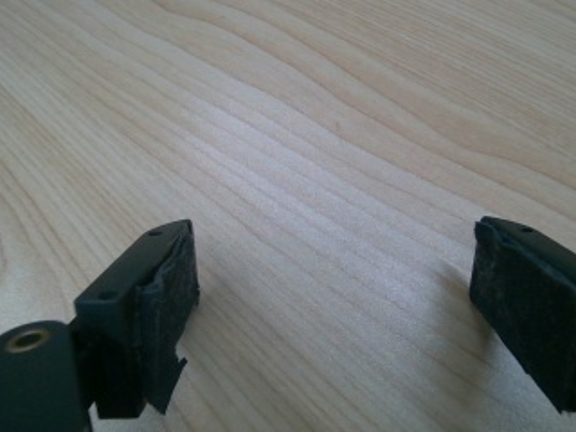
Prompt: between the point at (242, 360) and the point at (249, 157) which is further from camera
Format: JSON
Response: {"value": "point at (249, 157)"}

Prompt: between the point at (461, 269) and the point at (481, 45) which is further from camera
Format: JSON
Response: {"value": "point at (481, 45)"}

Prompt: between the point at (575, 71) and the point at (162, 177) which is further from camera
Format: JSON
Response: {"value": "point at (575, 71)"}

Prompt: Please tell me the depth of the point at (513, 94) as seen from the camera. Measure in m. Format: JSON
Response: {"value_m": 0.139}

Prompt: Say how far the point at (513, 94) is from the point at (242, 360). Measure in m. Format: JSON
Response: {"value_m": 0.130}

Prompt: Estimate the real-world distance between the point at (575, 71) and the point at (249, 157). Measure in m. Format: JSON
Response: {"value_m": 0.129}

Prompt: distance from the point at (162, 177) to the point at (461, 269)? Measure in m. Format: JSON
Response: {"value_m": 0.093}

